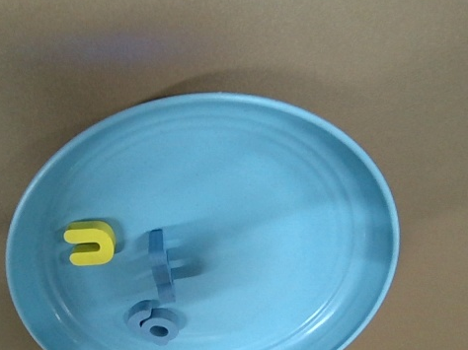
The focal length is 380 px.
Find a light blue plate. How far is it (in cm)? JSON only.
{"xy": [291, 215], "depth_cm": 20.0}
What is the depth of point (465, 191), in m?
0.202
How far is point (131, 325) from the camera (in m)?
0.235
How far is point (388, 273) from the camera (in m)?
0.196
